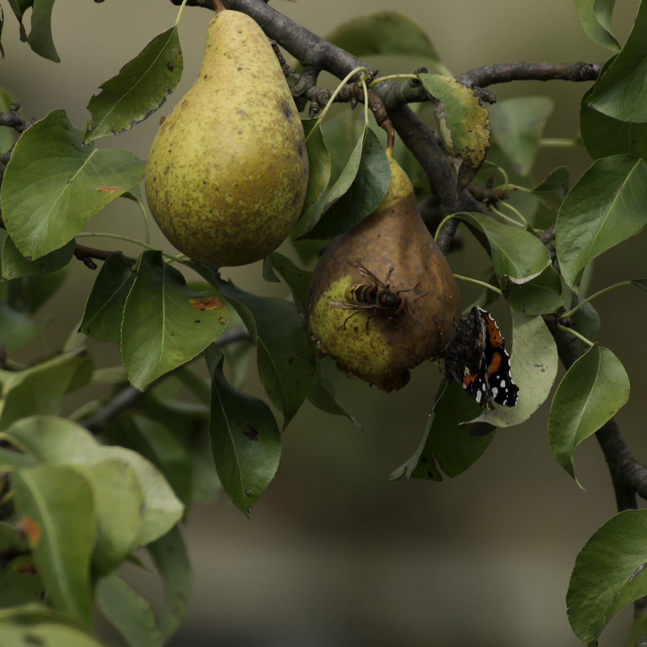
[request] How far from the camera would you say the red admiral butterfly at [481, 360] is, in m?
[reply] 0.286 metres
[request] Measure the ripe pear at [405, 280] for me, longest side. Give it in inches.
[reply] 2.8 inches
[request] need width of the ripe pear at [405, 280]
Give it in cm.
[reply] 4.8 centimetres
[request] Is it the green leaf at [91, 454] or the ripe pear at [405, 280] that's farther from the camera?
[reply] the ripe pear
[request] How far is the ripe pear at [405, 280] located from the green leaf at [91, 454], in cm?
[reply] 10.5 centimetres
